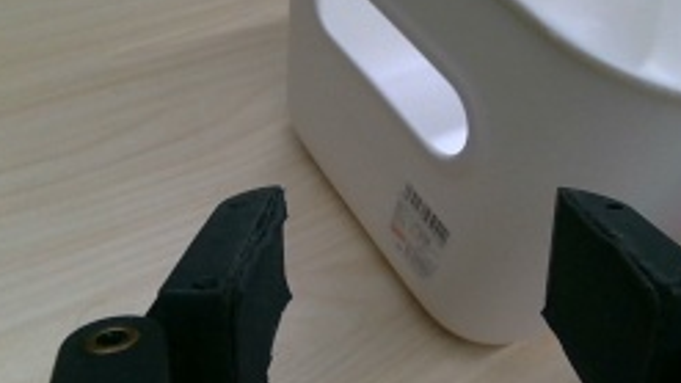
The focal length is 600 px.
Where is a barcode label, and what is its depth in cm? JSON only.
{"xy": [420, 230], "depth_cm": 21.4}
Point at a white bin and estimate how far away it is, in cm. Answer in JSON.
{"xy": [552, 39], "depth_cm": 13.3}
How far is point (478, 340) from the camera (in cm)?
23.3
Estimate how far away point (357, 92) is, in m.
0.216
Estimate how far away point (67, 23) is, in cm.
32.8
